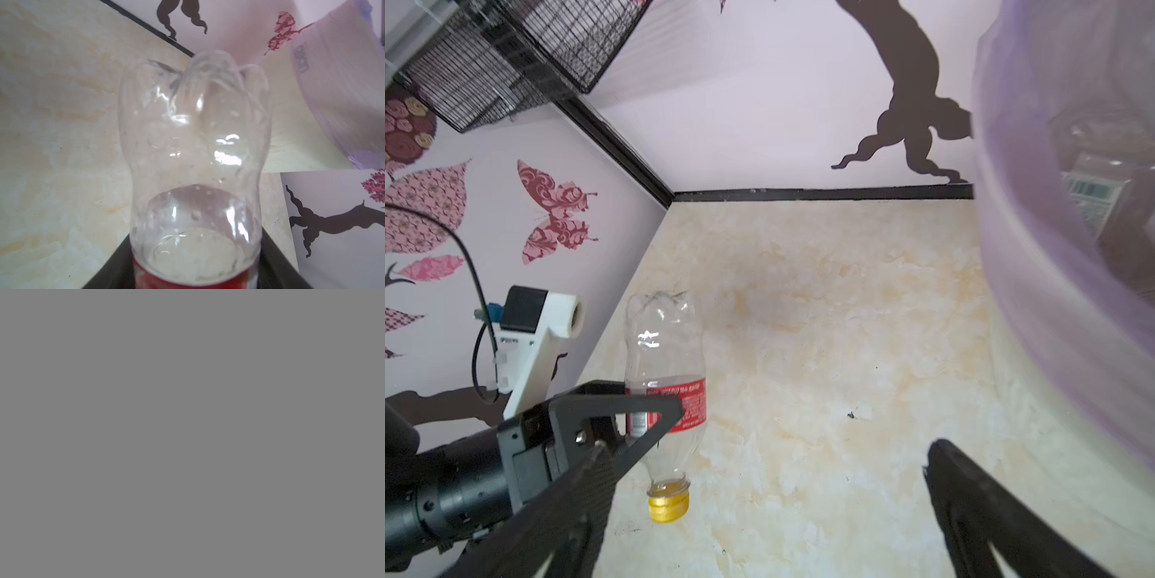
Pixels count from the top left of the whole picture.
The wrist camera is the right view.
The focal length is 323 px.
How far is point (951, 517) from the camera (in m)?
0.086
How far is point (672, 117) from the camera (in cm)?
58.4
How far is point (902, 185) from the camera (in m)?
0.502
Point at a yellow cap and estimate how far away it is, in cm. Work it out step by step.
Position in the image: (669, 502)
Edges: (649, 512), (688, 503)
Apparent span = sqrt((688 - 649)^2 + (512 - 503)^2) = 40 px
Actual span ≈ 2.4 cm
Distance from the camera = focal length * actual span / apparent span = 323 * 2.4 / 40 = 19.4 cm
